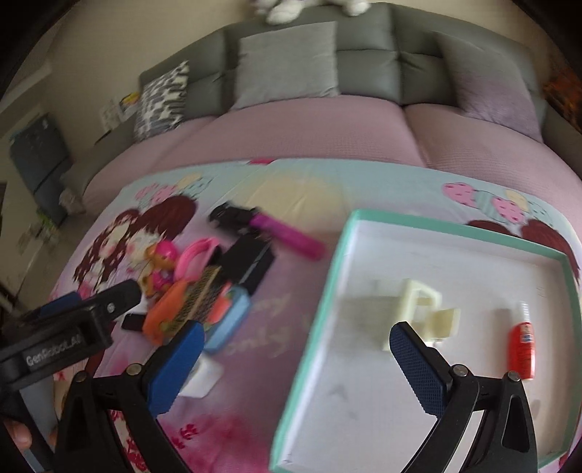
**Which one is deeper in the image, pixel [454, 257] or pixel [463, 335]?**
pixel [454, 257]

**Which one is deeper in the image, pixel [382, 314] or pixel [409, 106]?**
pixel [409, 106]

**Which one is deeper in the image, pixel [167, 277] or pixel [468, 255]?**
pixel [167, 277]

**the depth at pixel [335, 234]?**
roughly 23.4 cm

